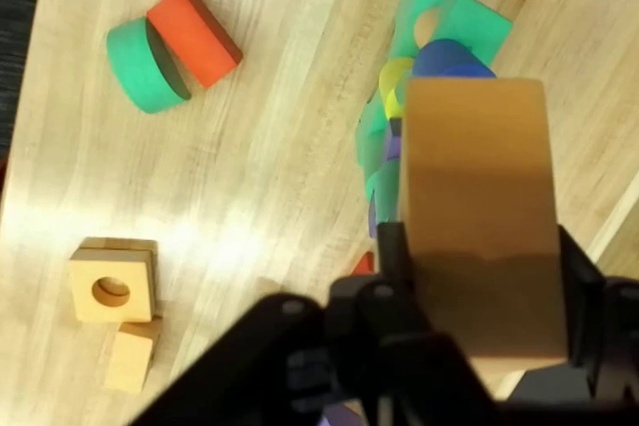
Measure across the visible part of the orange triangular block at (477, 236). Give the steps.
Physical span ~ 4.0 cm
Opposite edges: (407, 244), (558, 228)
Apparent span = sqrt((558 - 407)**2 + (244 - 228)**2) = 152 px
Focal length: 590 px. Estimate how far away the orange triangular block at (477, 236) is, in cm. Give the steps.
Depth = focal length * physical span / apparent span = 590 * 4.0 / 152 = 15.5 cm
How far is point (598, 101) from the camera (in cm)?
57.2
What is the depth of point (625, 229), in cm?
105.6
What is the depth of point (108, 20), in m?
0.514
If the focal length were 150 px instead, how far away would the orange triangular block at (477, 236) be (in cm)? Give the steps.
Depth = focal length * physical span / apparent span = 150 * 4.0 / 152 = 3.9 cm
